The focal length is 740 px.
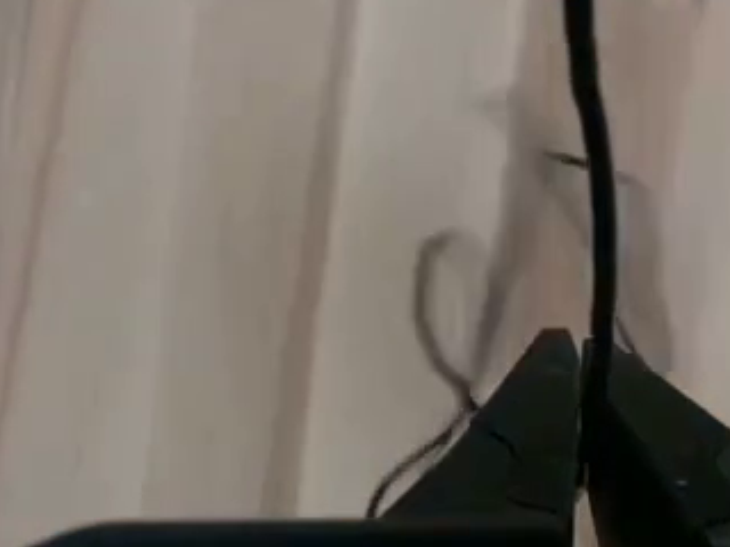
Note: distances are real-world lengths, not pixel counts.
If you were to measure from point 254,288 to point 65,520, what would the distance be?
0.086m

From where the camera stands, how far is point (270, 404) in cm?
23.0

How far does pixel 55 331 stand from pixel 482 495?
0.629ft

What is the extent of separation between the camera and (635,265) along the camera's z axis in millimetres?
223

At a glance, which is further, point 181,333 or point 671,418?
point 181,333

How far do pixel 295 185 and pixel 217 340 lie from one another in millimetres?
50

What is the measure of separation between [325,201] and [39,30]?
8.9 cm

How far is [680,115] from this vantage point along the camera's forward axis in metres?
0.216

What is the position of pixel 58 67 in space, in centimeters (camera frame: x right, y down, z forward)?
(-8.2, -5.7, 21.9)

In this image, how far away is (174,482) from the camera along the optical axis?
23.3 cm

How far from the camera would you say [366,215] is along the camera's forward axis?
22.3cm

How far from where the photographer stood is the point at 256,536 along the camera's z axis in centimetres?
3.7

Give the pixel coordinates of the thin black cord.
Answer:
(580,96)

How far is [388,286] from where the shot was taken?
22.5 centimetres

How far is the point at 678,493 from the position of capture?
6.0 cm

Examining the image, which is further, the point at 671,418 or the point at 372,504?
the point at 372,504

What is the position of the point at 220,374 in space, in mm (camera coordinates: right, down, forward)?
(-41, 29, 229)
